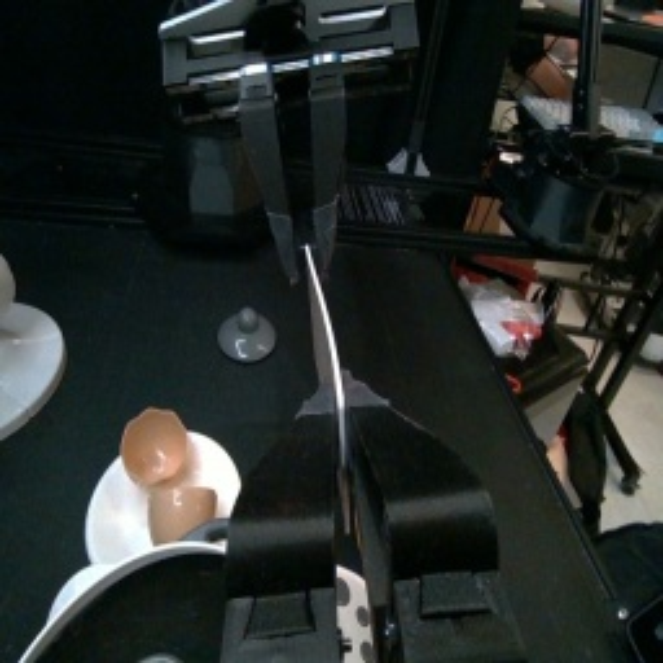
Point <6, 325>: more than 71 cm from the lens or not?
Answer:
No.
